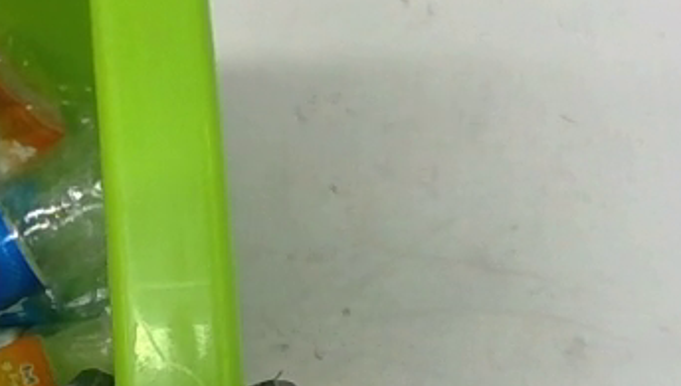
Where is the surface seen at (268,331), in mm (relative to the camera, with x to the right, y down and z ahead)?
(-43, 81, 496)

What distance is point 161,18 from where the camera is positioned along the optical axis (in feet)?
0.423

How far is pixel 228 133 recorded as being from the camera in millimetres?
524

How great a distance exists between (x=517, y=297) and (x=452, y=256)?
0.145 feet

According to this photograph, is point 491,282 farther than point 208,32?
Yes

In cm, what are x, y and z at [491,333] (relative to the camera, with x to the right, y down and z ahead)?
(8.5, 8.2, 51.1)

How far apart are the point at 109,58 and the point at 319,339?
38.8 cm

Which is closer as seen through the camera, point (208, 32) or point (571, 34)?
point (208, 32)

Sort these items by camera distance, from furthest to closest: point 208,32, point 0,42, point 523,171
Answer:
1. point 523,171
2. point 0,42
3. point 208,32

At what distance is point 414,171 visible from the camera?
1.741 ft

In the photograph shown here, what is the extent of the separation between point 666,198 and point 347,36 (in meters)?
0.212

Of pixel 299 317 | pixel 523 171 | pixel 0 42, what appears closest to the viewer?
pixel 0 42

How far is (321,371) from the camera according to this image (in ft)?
1.621

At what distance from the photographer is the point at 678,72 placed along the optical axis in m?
0.566

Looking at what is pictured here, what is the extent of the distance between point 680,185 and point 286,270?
239 millimetres

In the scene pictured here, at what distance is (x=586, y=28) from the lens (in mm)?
566

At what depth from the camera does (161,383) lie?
0.371 feet

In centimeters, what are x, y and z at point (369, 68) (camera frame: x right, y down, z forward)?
(1.5, -7.5, 54.5)

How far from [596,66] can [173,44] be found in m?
0.471

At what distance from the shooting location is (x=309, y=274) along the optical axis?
507 millimetres

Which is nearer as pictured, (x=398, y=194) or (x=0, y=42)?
(x=0, y=42)

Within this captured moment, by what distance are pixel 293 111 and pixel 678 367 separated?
0.876 ft

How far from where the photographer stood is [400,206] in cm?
52.4
